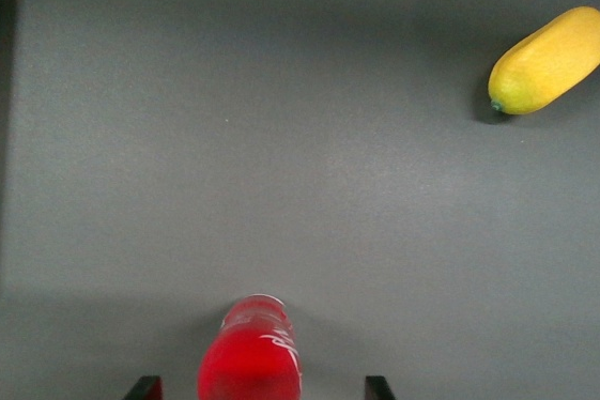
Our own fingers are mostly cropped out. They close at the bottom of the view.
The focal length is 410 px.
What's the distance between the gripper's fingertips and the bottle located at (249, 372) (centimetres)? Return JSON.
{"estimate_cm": 2.3}

